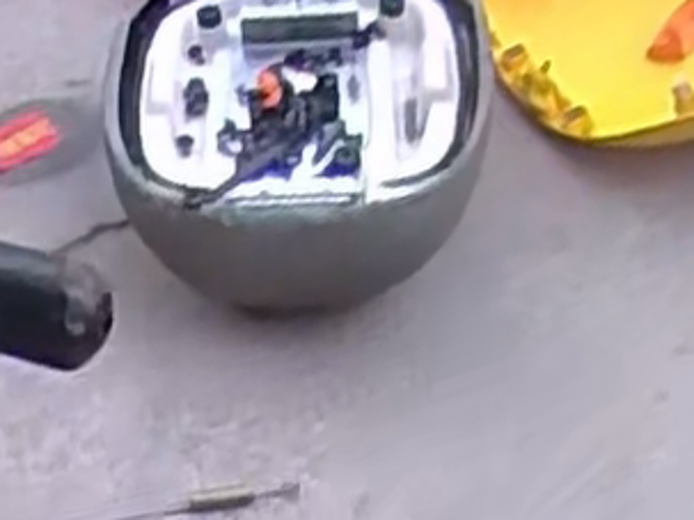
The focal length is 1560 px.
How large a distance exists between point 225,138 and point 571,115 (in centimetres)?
26.7

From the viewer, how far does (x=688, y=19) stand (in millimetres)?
1260

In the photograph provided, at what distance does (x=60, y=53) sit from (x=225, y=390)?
1.237 ft

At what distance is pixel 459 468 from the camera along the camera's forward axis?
975mm

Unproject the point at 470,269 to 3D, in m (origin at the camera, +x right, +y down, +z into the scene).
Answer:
(0.085, 0.007, 1.086)

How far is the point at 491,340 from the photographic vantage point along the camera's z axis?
3.452 feet

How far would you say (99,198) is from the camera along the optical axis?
4.180 feet

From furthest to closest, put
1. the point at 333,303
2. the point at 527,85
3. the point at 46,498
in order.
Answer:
1. the point at 527,85
2. the point at 333,303
3. the point at 46,498

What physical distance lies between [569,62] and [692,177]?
14.8cm

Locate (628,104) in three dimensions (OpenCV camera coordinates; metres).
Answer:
(0.209, -0.116, 1.188)

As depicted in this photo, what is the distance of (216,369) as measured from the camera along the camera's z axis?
106.8 centimetres

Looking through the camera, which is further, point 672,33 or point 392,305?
point 672,33

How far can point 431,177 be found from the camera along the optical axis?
104.4 centimetres

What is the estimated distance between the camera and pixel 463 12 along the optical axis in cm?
117.9

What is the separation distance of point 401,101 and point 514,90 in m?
0.110

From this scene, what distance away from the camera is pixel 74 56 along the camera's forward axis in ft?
4.162

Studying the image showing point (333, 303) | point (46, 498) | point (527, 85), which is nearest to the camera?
point (46, 498)

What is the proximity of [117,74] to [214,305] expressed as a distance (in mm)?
261

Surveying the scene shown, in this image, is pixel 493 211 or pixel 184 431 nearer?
pixel 184 431

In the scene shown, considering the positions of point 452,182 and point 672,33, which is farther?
point 672,33

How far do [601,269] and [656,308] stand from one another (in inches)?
1.96

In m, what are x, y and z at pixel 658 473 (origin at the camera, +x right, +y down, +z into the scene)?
(0.190, 0.131, 0.965)

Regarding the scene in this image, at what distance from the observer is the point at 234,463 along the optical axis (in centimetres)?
98.7
